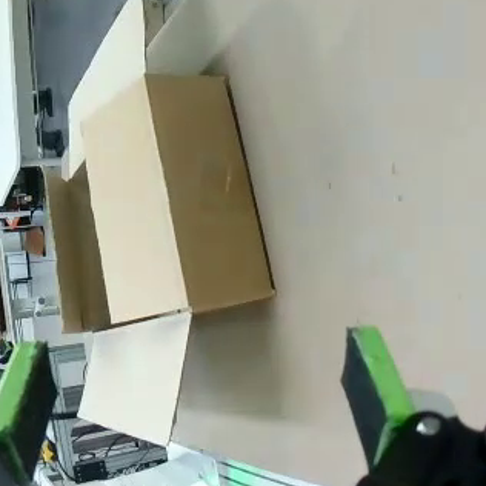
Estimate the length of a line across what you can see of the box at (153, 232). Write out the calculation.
True span ≈ 30.2 cm
Edge pixels: (126, 87), (181, 375)
Span in pixels = √((181 − 126)² + (375 − 87)²) = 293 px
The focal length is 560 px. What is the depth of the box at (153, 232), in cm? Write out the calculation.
Distance from the camera = focal length × true span ÷ span in pixels = 560 × 30.2 ÷ 293 = 57.7 cm
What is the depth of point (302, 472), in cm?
52.6
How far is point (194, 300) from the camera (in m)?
0.514
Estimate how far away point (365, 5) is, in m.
0.423
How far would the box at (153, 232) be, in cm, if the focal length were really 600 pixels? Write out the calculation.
Distance from the camera = focal length × true span ÷ span in pixels = 600 × 30.2 ÷ 293 = 61.8 cm
